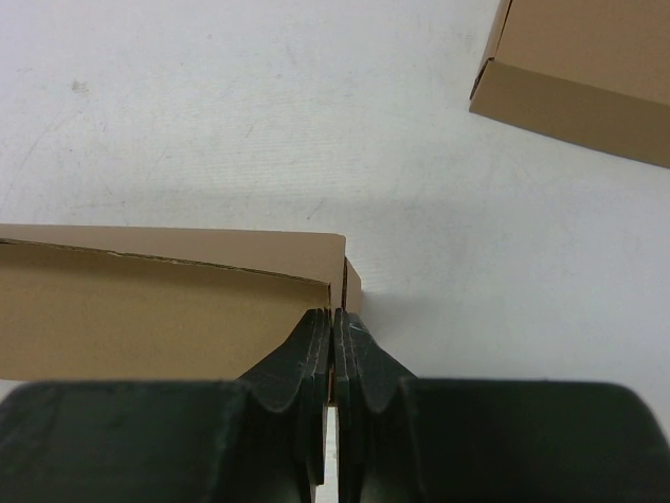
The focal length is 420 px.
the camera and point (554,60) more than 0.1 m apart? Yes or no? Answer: yes
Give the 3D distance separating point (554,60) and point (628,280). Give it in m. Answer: 0.181 m
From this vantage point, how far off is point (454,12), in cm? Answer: 38.6 cm
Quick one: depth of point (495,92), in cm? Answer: 33.5 cm
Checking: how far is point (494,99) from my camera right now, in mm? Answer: 341 mm
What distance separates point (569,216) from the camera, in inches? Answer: 13.5 in
